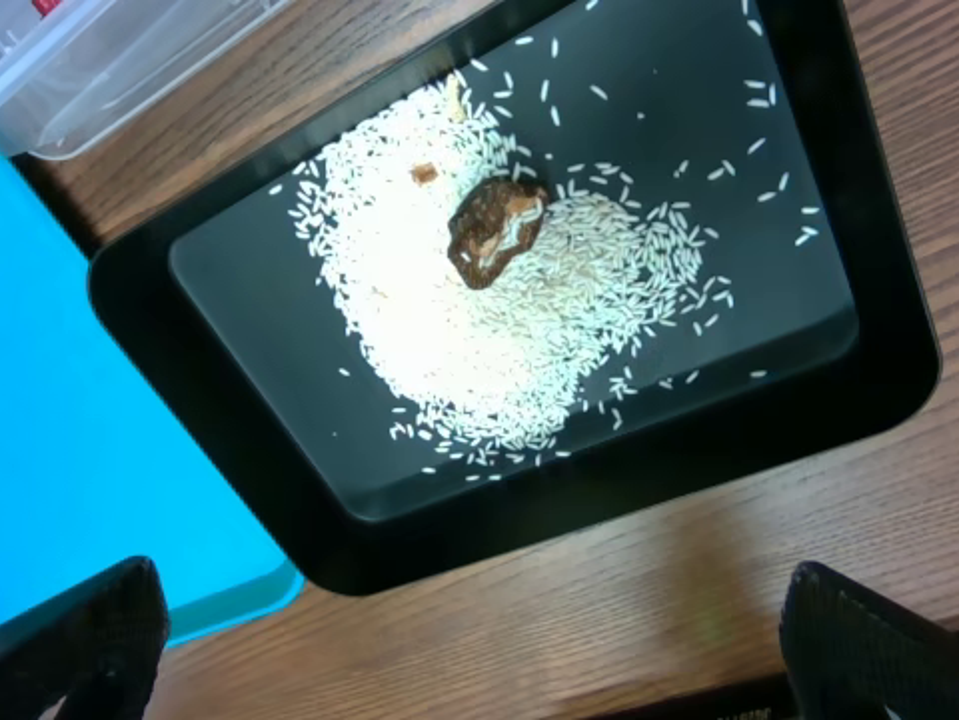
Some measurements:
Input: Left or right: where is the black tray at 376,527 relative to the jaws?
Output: Left.
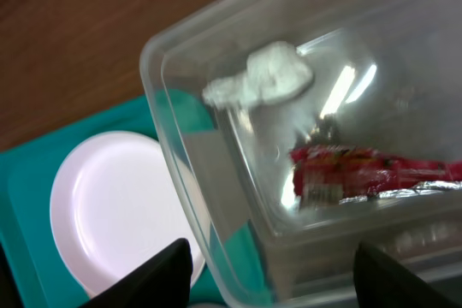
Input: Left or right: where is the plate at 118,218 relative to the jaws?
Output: Left.
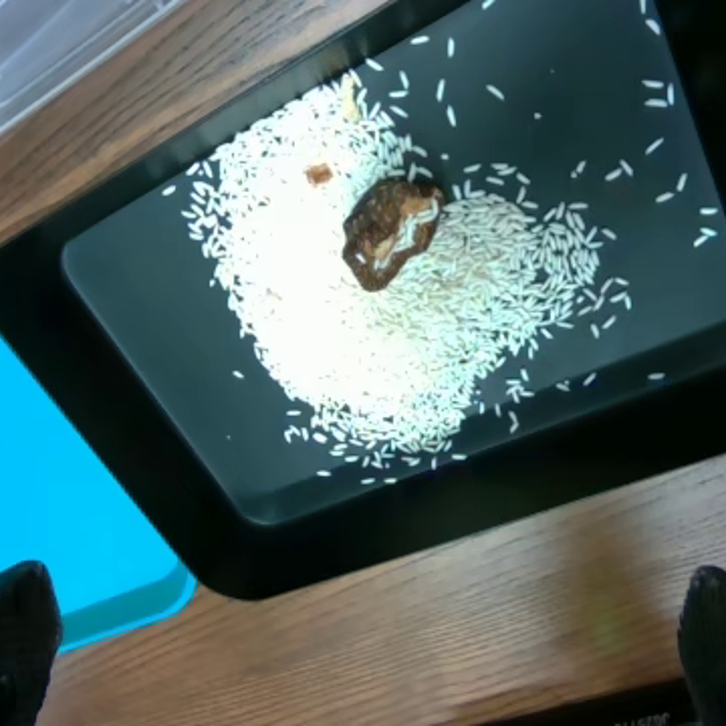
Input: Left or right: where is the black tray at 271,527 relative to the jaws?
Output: Left.
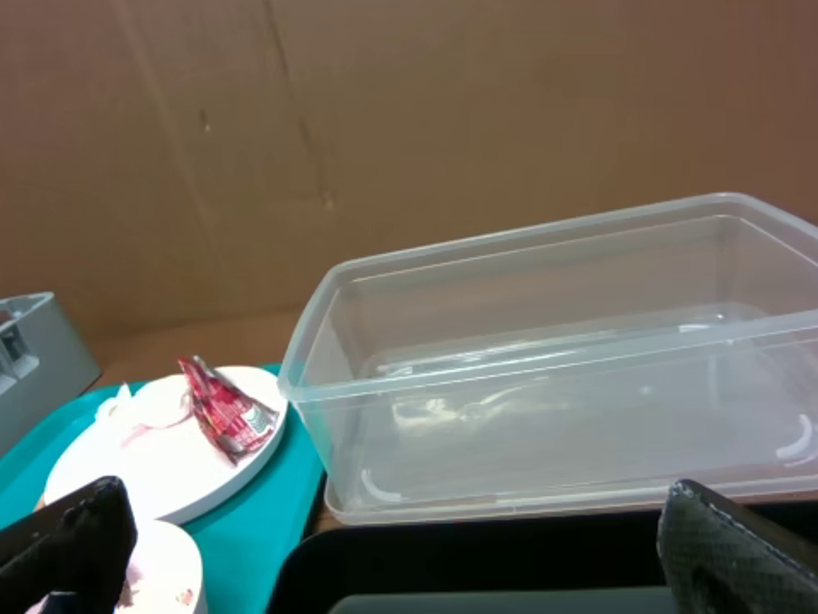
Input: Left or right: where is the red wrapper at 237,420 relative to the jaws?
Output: Left.
